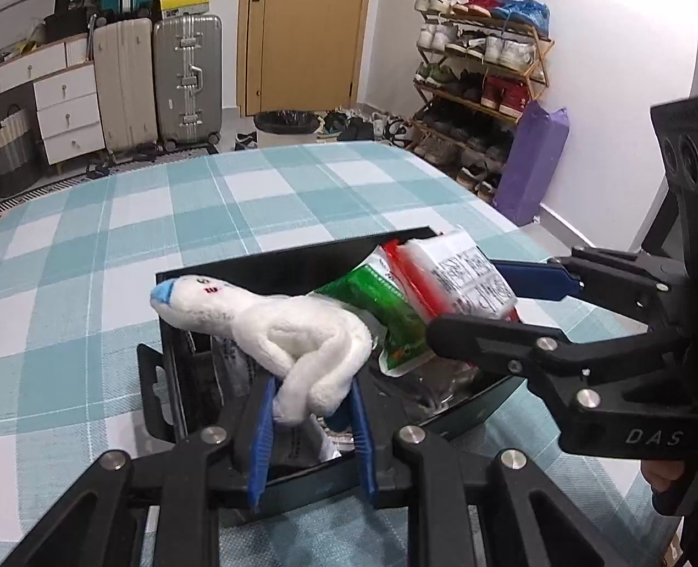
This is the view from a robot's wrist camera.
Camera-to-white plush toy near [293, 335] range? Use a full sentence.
The camera is separated from the white plush toy near [293, 335] by 10.9 cm.

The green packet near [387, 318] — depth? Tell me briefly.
The green packet near [387, 318] sits 15.6 cm from the camera.

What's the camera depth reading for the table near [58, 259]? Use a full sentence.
From the lens, the table near [58, 259] is about 24.5 cm away.

